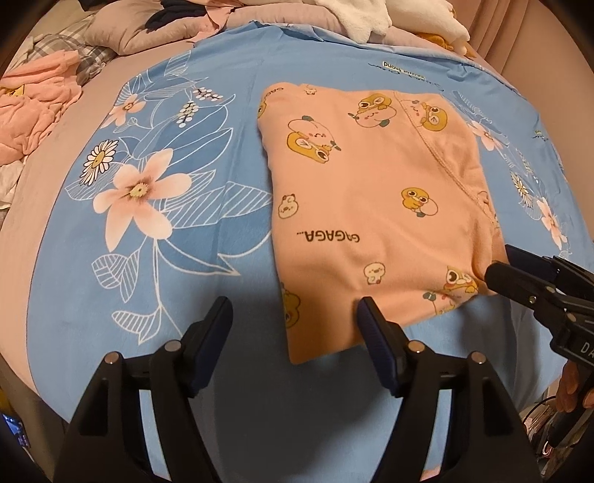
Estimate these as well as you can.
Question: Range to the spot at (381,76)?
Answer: 29.7 cm

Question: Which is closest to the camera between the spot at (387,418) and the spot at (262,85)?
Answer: The spot at (387,418)

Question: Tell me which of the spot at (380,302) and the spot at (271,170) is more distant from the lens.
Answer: The spot at (271,170)

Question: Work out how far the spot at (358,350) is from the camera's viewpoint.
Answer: 12.2 cm

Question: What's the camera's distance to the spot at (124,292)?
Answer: 12.3 cm

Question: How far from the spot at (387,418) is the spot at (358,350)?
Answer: 5.3 cm

